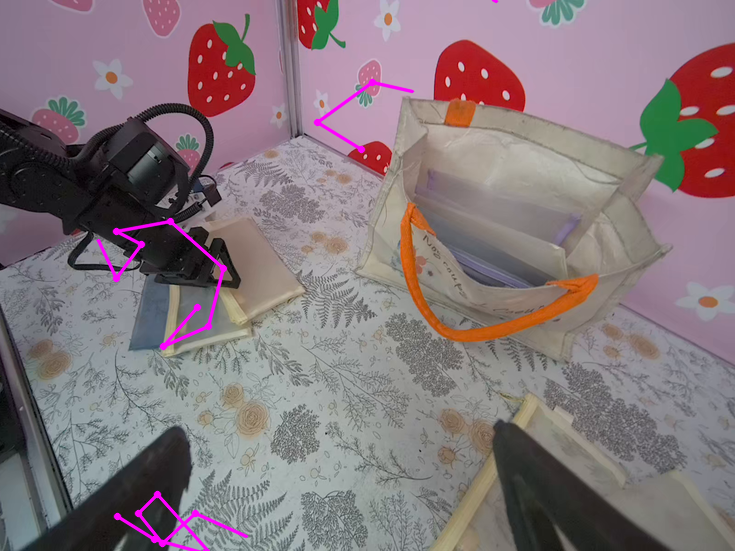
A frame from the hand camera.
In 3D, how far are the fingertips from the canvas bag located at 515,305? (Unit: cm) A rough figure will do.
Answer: ~29 centimetres
